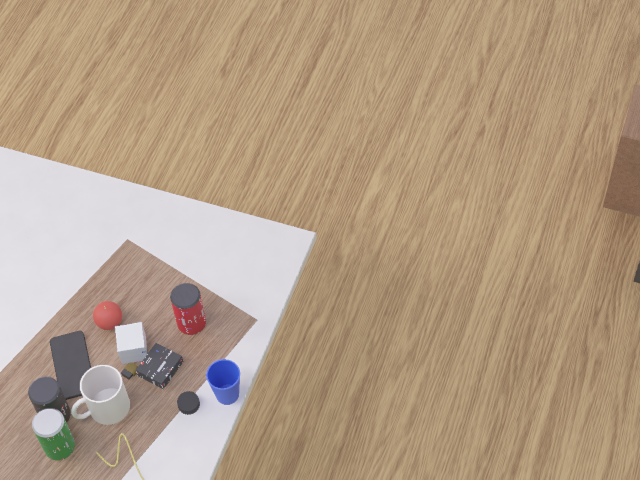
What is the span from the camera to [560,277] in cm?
364.8

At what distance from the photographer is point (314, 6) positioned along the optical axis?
14.075ft

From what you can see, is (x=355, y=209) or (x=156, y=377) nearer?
(x=156, y=377)

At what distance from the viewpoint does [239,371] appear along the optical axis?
2662mm

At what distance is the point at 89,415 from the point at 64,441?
9.9 cm

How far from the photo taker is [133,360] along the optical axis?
2.782m

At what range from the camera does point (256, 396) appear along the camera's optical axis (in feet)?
11.385

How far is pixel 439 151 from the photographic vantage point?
392.2 cm

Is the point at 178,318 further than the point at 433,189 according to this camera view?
No

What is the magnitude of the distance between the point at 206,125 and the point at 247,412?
3.364ft

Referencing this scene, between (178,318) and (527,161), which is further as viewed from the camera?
(527,161)

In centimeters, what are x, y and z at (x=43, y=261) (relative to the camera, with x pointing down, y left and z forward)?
(5.0, 64.6, 295.0)

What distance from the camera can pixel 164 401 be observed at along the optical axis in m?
2.733

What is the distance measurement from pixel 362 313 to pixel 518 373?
472mm

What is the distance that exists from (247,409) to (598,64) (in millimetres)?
1644

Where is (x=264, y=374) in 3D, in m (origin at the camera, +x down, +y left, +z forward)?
(0.374, 0.154, 3.507)

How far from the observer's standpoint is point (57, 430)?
257.0 centimetres

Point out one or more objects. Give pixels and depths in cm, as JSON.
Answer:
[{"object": "cup", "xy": [224, 380], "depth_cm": 273.3}]
